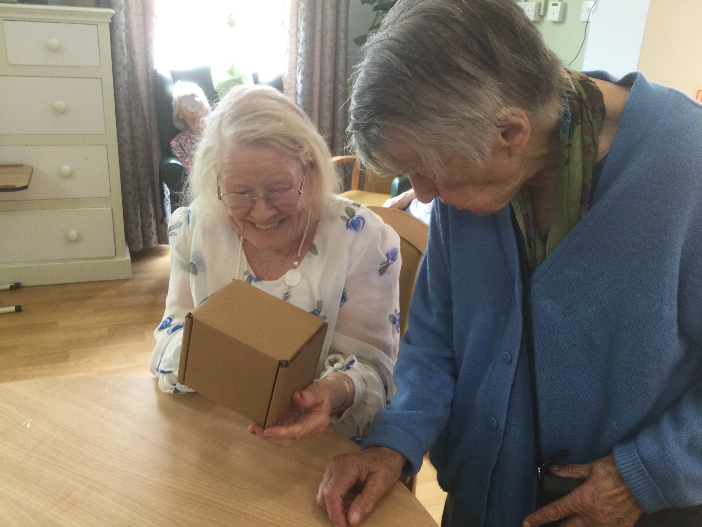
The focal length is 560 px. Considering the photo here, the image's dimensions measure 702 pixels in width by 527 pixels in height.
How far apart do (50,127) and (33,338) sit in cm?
114

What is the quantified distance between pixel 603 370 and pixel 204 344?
57cm

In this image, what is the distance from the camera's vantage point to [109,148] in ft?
10.2

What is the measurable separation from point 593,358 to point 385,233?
0.59 m

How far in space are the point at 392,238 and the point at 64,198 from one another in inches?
99.3

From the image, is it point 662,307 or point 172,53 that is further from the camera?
point 172,53

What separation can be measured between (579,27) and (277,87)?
195 cm

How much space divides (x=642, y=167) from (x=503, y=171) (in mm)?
173

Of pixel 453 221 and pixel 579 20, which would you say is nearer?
pixel 453 221

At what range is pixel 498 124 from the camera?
713 millimetres

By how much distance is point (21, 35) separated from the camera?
2.80m

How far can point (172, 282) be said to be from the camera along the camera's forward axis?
4.18 ft

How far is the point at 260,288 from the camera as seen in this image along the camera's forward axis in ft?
3.86

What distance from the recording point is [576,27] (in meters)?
3.03

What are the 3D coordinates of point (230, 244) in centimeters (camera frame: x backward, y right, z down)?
(-127, -27, -4)

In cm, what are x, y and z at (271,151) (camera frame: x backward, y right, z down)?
(-114, -16, -23)

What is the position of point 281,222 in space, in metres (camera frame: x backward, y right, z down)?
(-1.22, -0.15, -0.09)

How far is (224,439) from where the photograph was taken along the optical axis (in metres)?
0.93

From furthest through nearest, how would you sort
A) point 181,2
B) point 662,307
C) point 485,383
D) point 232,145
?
point 181,2 → point 232,145 → point 485,383 → point 662,307

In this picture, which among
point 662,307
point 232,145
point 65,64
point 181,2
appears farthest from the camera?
point 181,2

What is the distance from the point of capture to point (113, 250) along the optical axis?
331 centimetres

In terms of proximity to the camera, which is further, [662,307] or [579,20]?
[579,20]

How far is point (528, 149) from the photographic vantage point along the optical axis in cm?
78
